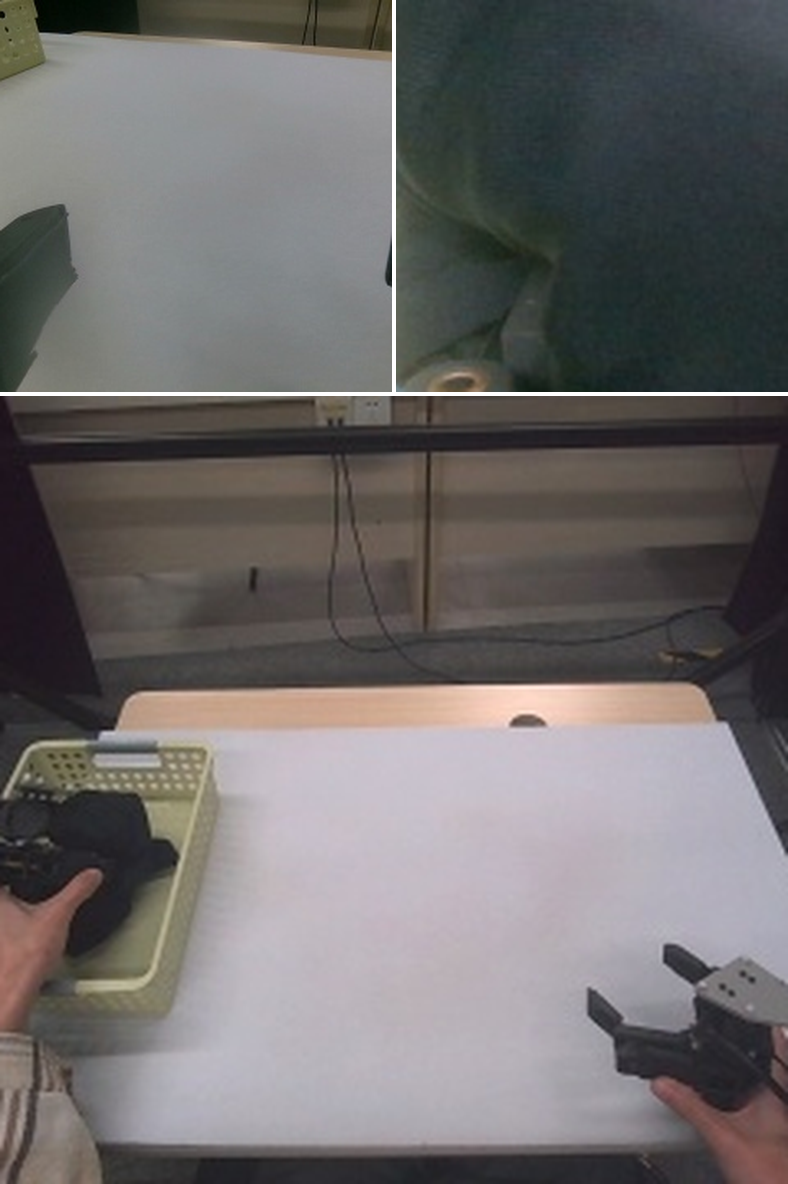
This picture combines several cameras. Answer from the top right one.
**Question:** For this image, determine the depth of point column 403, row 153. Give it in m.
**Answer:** 0.084

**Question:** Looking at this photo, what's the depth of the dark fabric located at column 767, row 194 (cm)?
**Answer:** 5.6

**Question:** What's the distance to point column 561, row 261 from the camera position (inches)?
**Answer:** 2.6

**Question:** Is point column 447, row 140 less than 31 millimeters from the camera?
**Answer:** no

